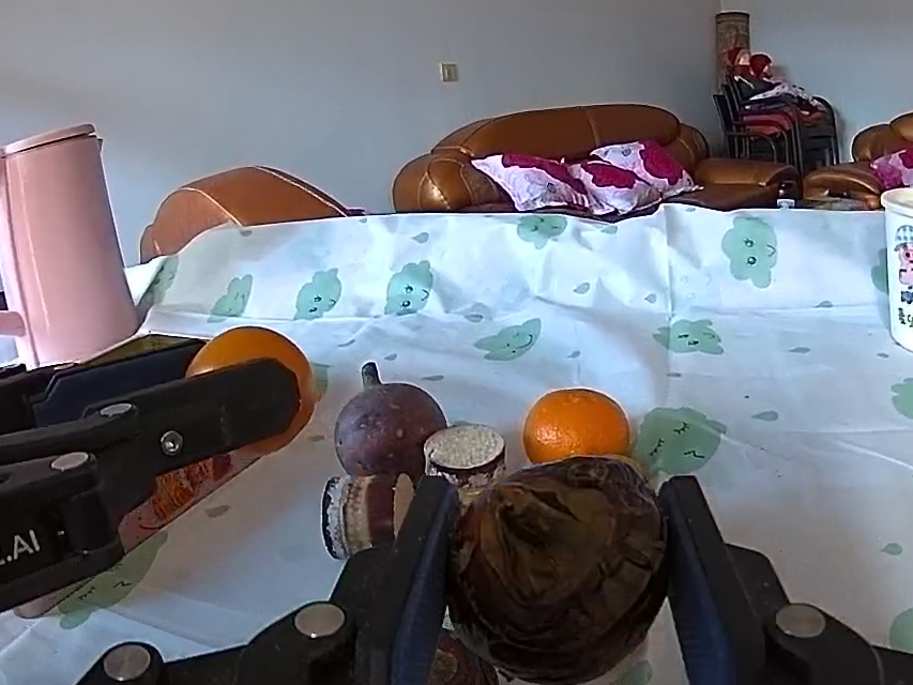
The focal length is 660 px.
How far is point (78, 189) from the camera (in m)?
0.487
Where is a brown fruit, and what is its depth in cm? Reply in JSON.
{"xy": [559, 580], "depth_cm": 9.4}
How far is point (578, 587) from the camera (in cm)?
9.4
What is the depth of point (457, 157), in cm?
286.8
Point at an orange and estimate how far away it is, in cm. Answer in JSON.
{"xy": [572, 421], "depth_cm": 27.9}
